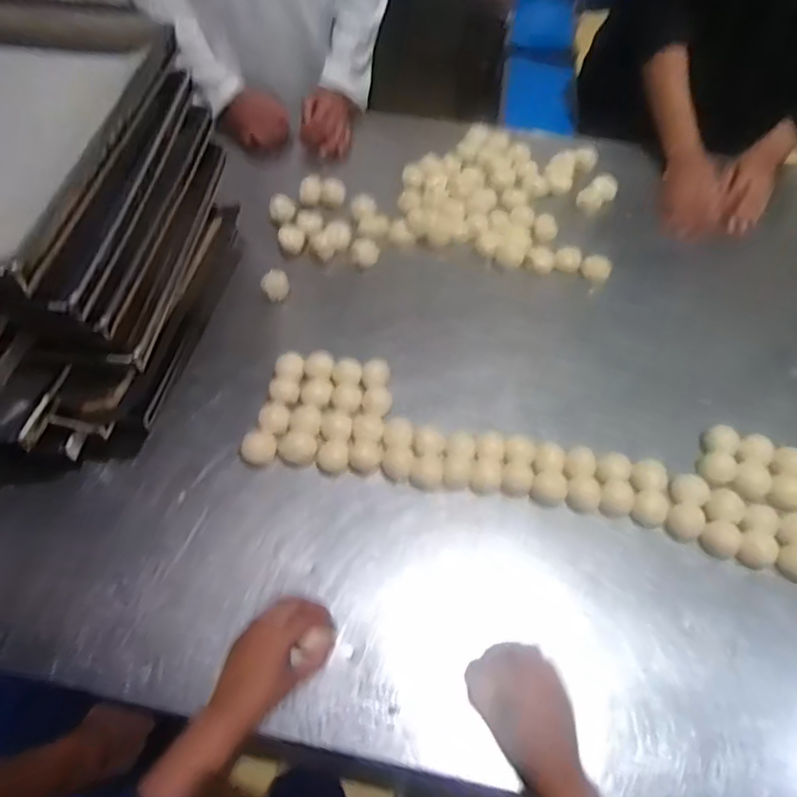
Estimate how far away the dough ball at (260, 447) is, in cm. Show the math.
Edges: (240, 447), (277, 447)
Physical span ≈ 4.8 cm
Span in the image = 277 - 240 = 37 px
Focal length ≈ 570 px
Depth = focal length · physical span / span in the image = 570 · 4.8 / 37 = 73.9 cm
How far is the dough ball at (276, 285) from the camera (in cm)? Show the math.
Edges: (275, 268), (275, 302)
Physical span ≈ 5.2 cm
Span in the image = 302 - 268 = 34 px
Depth = focal length · physical span / span in the image = 570 · 5.2 / 34 = 87.2 cm
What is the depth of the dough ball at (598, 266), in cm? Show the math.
Edges: (579, 267), (612, 267)
Physical span ≈ 5.1 cm
Span in the image = 612 - 579 = 33 px
Depth = focal length · physical span / span in the image = 570 · 5.1 / 33 = 88.1 cm
